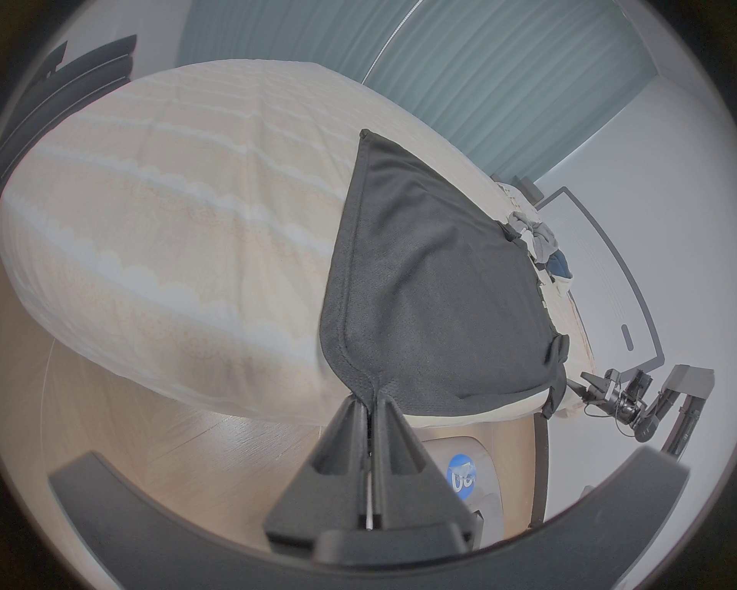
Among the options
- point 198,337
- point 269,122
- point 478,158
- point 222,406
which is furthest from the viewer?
point 478,158

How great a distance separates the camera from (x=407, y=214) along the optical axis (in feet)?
0.725

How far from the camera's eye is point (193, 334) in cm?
8.4

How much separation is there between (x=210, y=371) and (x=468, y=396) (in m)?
0.206

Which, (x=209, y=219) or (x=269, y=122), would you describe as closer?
(x=209, y=219)

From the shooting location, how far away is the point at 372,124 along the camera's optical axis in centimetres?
36.7

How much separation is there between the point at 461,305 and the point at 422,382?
106mm

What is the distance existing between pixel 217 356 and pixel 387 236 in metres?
0.164

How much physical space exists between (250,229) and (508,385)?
307 mm

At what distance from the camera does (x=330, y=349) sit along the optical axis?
11.3cm

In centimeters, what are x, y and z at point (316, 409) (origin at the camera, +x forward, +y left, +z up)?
(11.9, 3.4, -7.6)

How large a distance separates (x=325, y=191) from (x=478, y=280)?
0.731 feet

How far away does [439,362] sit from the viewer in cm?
15.6

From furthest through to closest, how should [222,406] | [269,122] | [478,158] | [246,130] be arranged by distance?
[478,158]
[269,122]
[246,130]
[222,406]

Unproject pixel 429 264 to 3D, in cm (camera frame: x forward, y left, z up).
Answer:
(20.4, -6.6, 3.2)

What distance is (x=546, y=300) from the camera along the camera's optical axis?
1.642 feet

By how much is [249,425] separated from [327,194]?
1.665 feet

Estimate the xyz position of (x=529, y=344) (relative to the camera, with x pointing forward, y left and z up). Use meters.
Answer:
(0.271, -0.271, -0.083)

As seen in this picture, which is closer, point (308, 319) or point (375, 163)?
point (308, 319)

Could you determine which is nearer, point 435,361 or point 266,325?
point 266,325

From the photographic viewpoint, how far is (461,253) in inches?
10.09

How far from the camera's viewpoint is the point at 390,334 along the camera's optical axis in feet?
0.468

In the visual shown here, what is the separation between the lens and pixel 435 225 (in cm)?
24.4
